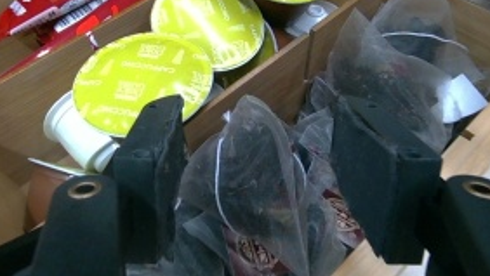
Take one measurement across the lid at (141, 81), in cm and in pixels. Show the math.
True size ≈ 5.2 cm
Edge pixels: (73, 100), (209, 63)
Size in pixels = sqrt((209 - 73)^2 + (100 - 63)^2) = 141 px
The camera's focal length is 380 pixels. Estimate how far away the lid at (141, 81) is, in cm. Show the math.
Depth = focal length * true size / size in pixels = 380 * 5.2 / 141 = 14.0 cm
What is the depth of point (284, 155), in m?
0.12
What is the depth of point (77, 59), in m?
0.17
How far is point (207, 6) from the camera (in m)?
0.18
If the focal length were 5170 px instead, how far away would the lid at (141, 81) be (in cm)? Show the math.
Depth = focal length * true size / size in pixels = 5170 * 5.2 / 141 = 190.7 cm
